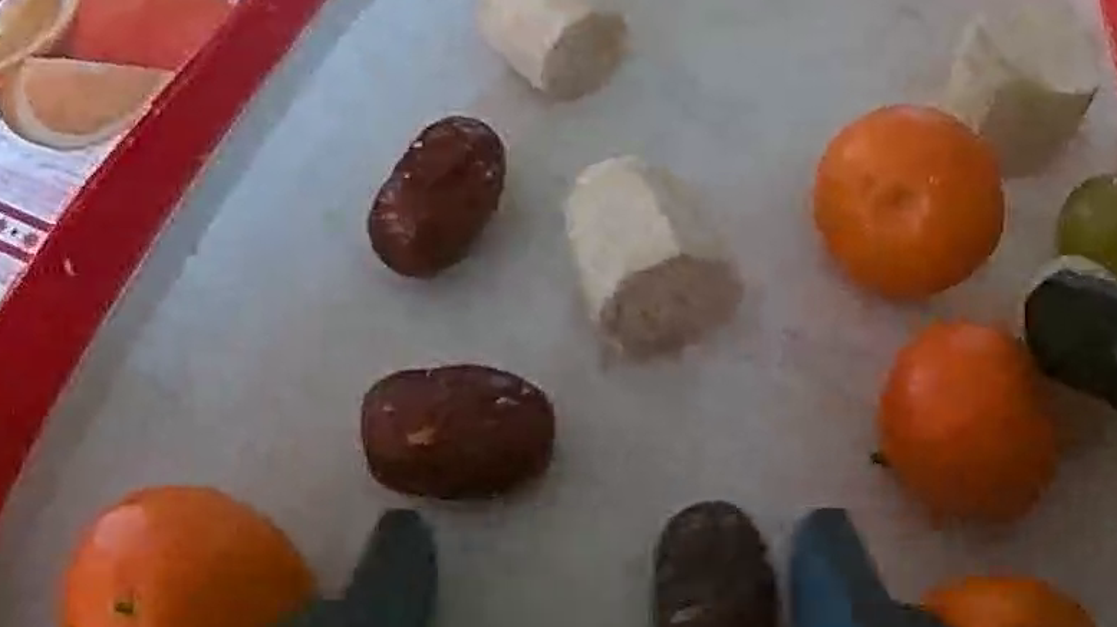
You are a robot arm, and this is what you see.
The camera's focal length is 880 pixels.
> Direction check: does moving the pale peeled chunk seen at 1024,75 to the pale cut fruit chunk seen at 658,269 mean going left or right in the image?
left
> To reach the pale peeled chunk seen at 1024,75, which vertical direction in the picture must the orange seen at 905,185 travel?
up
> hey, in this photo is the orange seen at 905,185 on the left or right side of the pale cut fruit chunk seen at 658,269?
right
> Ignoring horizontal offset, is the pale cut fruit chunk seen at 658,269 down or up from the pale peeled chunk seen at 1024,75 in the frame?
down
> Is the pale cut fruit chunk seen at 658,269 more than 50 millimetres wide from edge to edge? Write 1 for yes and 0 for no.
0
